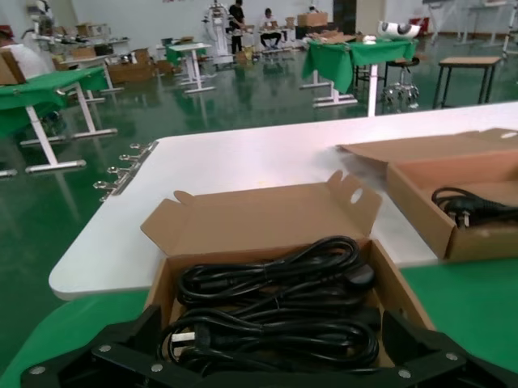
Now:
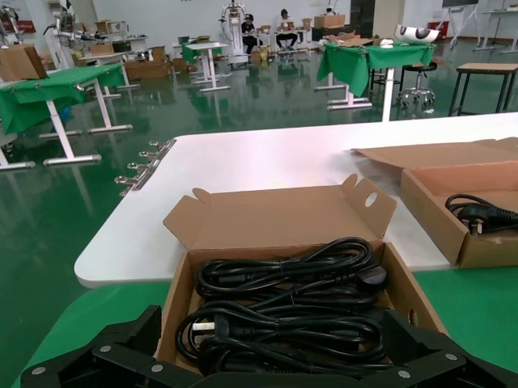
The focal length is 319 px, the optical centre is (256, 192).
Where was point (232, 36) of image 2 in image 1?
[216, 37]
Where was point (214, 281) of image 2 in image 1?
[196, 288]
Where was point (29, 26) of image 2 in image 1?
[6, 30]
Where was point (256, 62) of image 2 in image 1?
[241, 62]
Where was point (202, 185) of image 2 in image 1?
[185, 187]
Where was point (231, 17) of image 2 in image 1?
[214, 17]
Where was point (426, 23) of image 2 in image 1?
[407, 19]
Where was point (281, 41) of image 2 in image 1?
[265, 40]
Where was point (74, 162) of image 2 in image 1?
[58, 168]
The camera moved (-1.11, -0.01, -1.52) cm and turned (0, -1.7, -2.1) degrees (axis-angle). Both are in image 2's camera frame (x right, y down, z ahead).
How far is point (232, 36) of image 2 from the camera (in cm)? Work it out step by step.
In image 1: (216, 37)
Lens distortion: small
Without the rotation = (216, 37) rotated by (0, 1.7, 2.1) degrees = (231, 36)
Disparity in x = 231 − 232 = -1 px, too small to triangulate
Depth by eye ≈ 514.3 cm
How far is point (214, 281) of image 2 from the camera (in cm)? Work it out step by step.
In image 1: (196, 288)
Lens distortion: small
Without the rotation = (196, 288) rotated by (0, 1.7, 2.1) degrees = (202, 285)
Disparity in x = 202 − 214 = -12 px
Pixels from centre = 202 − 256 = -54 px
Depth = (focal length × move right − pixels from centre × move ahead) ÷ disparity = (319 × (-1.11) − (-54) × (-1.52)) ÷ (-12) = (-354.09 − 82.08) ÷ (-12) = -436.17 ÷ (-12) = 36.3 cm
